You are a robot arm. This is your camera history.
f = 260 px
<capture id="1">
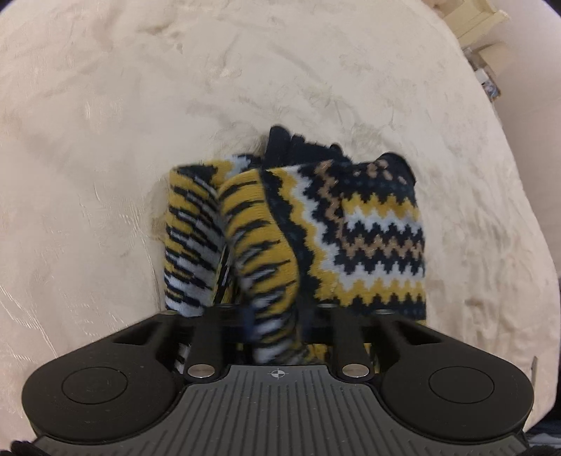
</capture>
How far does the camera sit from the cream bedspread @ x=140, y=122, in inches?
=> 6.5 in
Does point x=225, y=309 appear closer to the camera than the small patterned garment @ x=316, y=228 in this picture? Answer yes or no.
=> Yes
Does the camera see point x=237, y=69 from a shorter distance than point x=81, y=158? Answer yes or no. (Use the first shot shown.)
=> No
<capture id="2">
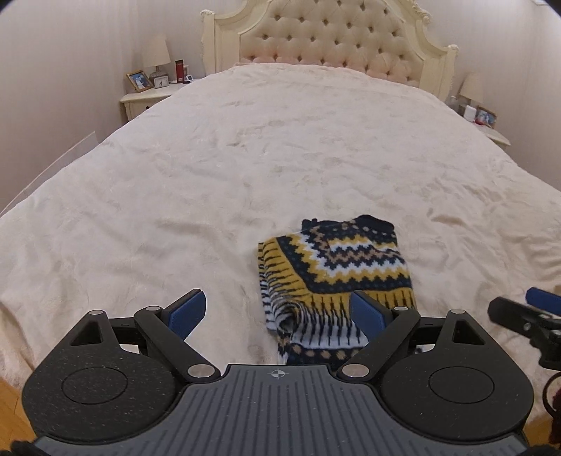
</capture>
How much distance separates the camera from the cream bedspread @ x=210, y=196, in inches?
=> 16.5 in
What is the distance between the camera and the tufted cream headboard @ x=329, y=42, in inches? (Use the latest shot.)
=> 52.9 in
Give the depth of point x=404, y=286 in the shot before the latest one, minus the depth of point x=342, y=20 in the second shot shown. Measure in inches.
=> -40.7 in
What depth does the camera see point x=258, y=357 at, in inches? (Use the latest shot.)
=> 9.6 in
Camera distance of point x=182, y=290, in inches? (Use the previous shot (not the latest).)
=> 5.9 in
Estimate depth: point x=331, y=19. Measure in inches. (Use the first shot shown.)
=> 12.8 in
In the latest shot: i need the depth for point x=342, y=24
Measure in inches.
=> 49.3 in
